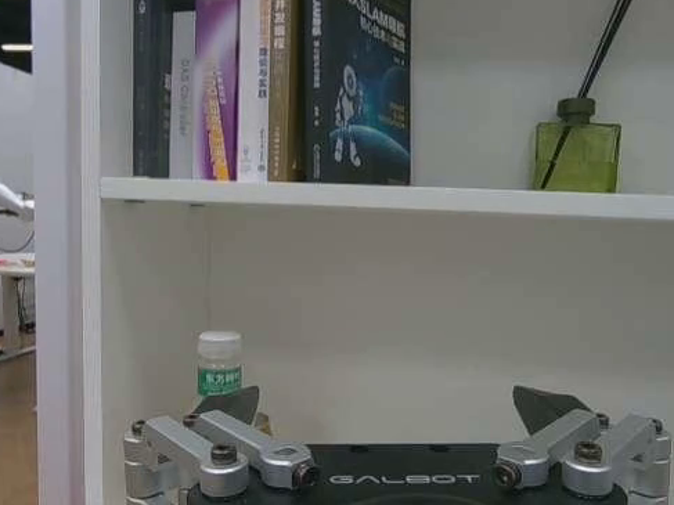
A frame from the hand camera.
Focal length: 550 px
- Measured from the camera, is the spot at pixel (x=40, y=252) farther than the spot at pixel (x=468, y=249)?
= yes
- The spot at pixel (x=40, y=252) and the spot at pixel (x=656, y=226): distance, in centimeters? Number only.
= 79.3
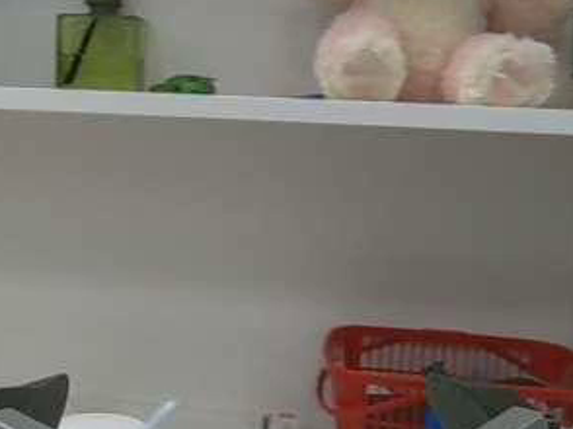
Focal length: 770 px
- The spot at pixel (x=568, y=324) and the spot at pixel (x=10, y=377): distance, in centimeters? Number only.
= 62.4
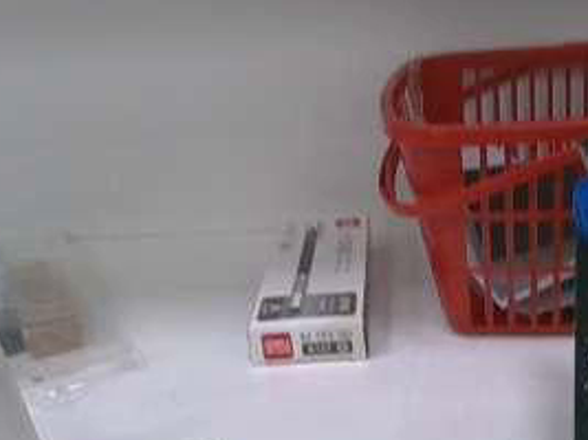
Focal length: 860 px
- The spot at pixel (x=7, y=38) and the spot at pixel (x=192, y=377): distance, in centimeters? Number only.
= 28.6
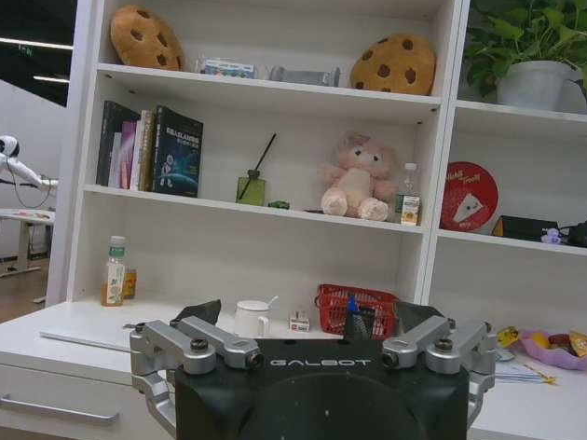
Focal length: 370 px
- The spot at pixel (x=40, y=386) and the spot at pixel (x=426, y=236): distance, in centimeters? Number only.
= 92.6
